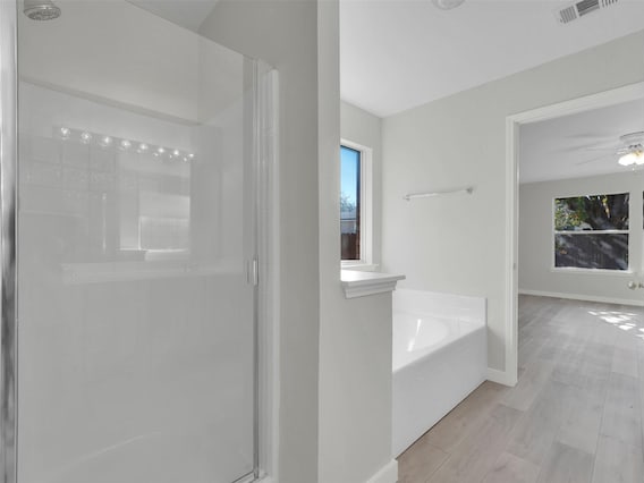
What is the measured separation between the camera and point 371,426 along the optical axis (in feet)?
4.69

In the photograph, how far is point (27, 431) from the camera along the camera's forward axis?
1051 mm

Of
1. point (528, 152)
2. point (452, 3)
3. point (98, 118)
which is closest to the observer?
point (98, 118)

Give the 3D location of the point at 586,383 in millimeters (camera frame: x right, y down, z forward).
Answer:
(2082, 1119, 2546)

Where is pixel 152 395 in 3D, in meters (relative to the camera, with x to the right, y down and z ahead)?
(-0.65, 0.59, 1.25)

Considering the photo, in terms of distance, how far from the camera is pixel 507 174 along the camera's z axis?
2.53 metres

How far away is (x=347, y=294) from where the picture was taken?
4.24ft

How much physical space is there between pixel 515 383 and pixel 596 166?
4729mm

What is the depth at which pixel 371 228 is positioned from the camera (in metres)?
3.39

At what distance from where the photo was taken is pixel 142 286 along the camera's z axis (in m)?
1.21

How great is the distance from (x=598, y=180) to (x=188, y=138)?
7308 millimetres

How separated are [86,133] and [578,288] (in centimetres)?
777

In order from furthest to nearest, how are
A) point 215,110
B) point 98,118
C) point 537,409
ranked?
point 537,409, point 215,110, point 98,118

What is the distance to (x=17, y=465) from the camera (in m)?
1.00

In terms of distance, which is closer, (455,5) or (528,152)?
(455,5)

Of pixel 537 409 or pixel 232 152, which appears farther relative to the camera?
pixel 537 409

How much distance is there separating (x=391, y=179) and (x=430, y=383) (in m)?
2.07

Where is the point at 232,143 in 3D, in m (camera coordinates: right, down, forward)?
(-0.37, -0.41, 1.35)

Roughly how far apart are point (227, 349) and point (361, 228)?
2284 millimetres

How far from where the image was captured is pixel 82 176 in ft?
3.58

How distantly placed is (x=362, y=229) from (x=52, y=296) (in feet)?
8.86

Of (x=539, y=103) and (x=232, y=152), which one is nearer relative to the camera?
(x=232, y=152)

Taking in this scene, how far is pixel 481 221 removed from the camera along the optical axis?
271 cm
